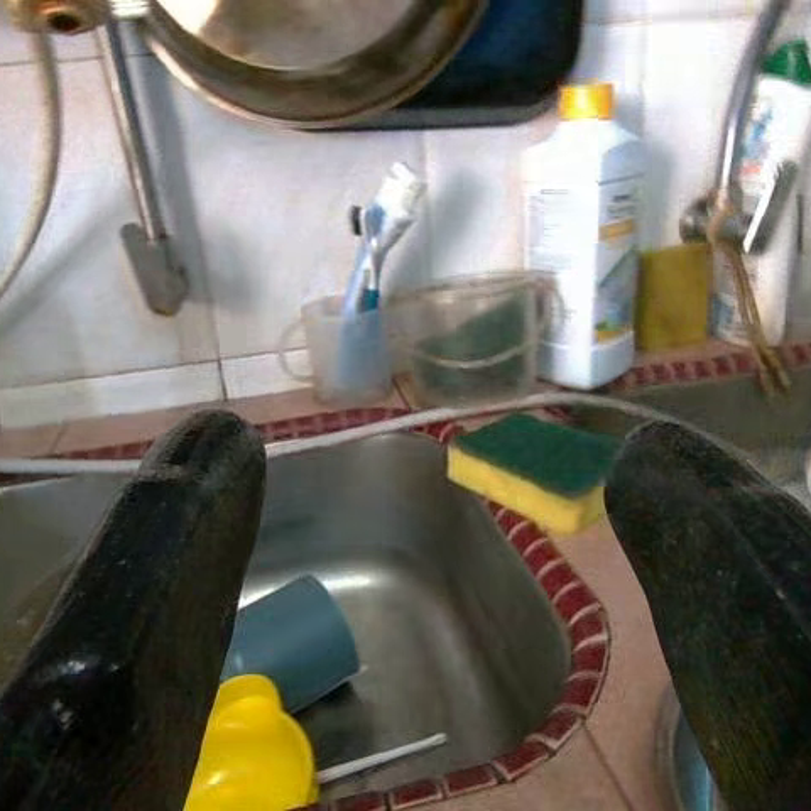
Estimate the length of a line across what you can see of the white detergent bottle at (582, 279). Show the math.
Physical size: about 22.1 cm
Endpoints: (582, 85), (582, 387)
Size in the image = 387 - 85 = 302 px
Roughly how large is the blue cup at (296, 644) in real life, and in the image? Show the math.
Physical size: about 7.2 cm
Endpoints: (243, 673), (344, 619)
Size in the image = sqrt((344 - 243)^2 + (673 - 619)^2) = 115 px
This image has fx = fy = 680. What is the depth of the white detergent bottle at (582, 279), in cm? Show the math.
Depth = focal length * physical size / size in the image = 680 * 22.1 / 302 = 49.8 cm
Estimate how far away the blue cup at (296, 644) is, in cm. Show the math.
Depth = focal length * physical size / size in the image = 680 * 7.2 / 115 = 42.6 cm
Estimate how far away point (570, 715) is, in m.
0.254
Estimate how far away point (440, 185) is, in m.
0.555
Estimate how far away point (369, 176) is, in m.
0.542
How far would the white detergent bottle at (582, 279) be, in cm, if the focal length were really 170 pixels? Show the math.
Depth = focal length * physical size / size in the image = 170 * 22.1 / 302 = 12.4 cm
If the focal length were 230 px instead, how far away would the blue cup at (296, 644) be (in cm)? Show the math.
Depth = focal length * physical size / size in the image = 230 * 7.2 / 115 = 14.4 cm
